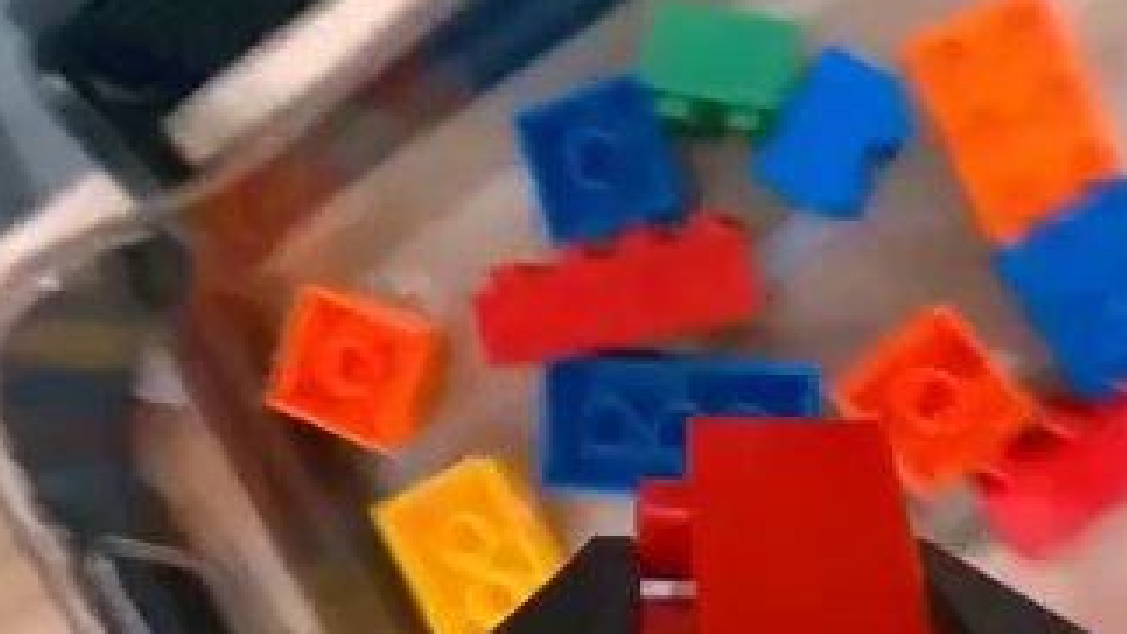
> If the orange three-stud block @ (362, 352) and the small green studded block @ (719, 57) swapped places, on which side of the small green studded block @ (719, 57) would the orange three-stud block @ (362, 352) then be in the image, left or right?
right
> If you index the photo as a matrix with rows counted from the top, does the orange three-stud block @ (362, 352) sit in a later row than the small green studded block @ (719, 57)?
yes
> Tracing a straight line with your finger from the orange three-stud block @ (362, 352) toward the small green studded block @ (719, 57), do you move left or right?
right
